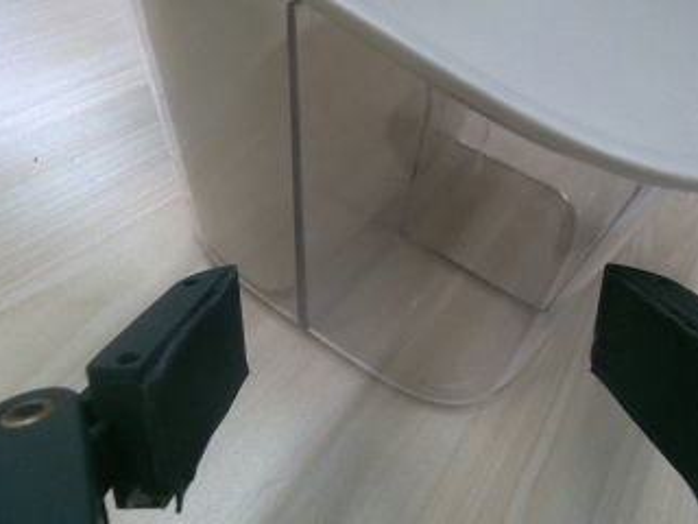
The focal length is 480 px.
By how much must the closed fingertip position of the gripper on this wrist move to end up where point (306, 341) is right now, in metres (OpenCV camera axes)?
(-0.031, 0.022, 0.063)

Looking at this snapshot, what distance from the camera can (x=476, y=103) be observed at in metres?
0.075

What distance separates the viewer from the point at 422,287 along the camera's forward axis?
19.6cm

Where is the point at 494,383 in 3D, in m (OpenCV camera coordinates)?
(0.053, 0.044, 0.170)

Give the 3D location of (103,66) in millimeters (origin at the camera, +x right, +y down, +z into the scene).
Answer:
(-143, -114, 283)

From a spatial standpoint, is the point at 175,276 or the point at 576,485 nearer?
the point at 576,485

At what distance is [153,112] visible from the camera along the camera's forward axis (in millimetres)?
258

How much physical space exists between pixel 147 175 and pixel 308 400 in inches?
5.34

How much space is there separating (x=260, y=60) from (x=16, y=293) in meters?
0.139

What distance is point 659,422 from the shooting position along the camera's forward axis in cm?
7.6

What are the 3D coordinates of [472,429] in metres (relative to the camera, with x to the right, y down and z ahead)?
(0.042, 0.057, 0.159)

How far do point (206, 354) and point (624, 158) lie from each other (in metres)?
0.076

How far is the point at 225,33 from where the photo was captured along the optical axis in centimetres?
10.9

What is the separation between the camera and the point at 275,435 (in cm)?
15.3

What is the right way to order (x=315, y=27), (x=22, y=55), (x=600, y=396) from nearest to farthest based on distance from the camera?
(x=315, y=27) → (x=600, y=396) → (x=22, y=55)

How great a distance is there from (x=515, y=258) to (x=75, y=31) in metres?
0.303

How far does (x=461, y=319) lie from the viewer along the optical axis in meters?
0.187

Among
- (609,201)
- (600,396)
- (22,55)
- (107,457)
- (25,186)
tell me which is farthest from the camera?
(22,55)

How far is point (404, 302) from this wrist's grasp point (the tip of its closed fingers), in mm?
79

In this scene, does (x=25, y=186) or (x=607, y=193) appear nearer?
(x=25, y=186)

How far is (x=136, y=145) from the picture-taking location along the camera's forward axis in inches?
9.43

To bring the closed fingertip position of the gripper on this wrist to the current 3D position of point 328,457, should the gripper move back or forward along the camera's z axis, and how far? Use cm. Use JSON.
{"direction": "forward", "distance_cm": 3.7}

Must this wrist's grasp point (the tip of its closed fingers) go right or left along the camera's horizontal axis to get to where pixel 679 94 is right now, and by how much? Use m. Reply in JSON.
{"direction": "right", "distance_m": 0.049}

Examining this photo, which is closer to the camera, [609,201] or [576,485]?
[576,485]

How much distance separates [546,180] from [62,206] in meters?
0.235

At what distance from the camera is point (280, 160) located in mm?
123
